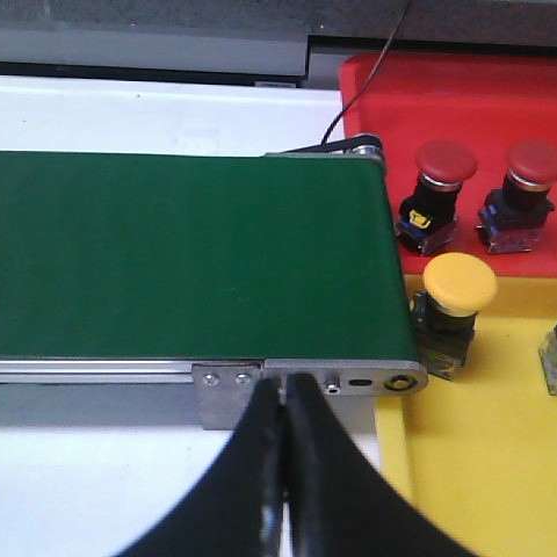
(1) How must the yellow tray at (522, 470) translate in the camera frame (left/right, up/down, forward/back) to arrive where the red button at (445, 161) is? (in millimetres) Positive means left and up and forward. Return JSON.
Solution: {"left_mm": 29, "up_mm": 175, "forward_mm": 44}
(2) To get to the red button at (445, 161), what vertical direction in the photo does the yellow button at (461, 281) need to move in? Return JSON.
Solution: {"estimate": "up"}
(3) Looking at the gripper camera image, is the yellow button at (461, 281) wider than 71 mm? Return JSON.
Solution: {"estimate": false}
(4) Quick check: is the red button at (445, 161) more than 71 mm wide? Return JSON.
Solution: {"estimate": false}
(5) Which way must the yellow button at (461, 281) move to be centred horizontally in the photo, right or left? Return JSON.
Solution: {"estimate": "left"}
